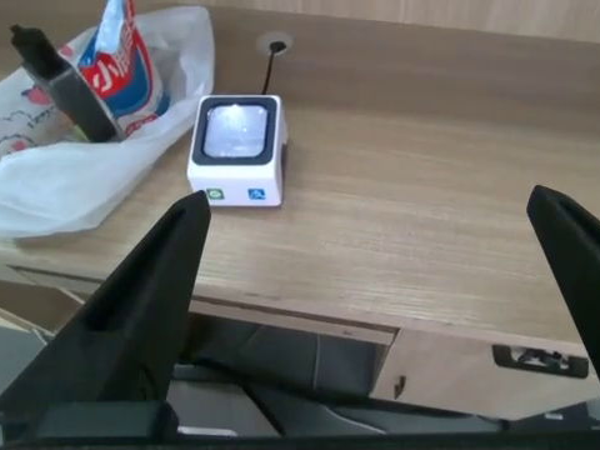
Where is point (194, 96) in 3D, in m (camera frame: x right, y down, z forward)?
(-0.130, -0.159, 0.519)

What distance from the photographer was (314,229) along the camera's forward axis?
17.75 inches

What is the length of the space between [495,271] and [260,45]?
468 millimetres

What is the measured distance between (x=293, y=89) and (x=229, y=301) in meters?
0.31

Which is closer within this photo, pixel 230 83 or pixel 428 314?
pixel 428 314

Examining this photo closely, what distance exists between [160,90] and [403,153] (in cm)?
32.3

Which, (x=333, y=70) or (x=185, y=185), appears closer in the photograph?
(x=185, y=185)

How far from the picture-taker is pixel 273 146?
0.44m

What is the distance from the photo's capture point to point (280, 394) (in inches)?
40.57

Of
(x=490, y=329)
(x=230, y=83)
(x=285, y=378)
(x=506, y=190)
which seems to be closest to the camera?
(x=490, y=329)

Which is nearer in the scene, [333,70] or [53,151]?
[53,151]

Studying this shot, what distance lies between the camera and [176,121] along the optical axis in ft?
1.65

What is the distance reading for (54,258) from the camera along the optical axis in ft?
1.49

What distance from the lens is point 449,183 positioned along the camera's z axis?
474 mm

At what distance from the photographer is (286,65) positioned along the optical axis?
599 millimetres

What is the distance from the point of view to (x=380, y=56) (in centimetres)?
60.0

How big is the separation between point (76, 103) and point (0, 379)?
963mm

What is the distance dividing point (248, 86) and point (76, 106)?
21.2 cm

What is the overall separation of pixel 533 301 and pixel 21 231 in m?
0.53

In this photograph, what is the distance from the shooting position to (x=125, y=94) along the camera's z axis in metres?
0.48

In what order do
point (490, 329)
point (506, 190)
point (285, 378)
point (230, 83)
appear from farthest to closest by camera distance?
point (285, 378)
point (230, 83)
point (506, 190)
point (490, 329)

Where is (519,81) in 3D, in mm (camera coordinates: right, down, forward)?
(316, -206, 559)

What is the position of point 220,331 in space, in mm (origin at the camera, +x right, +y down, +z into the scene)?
(-208, 285, 1111)
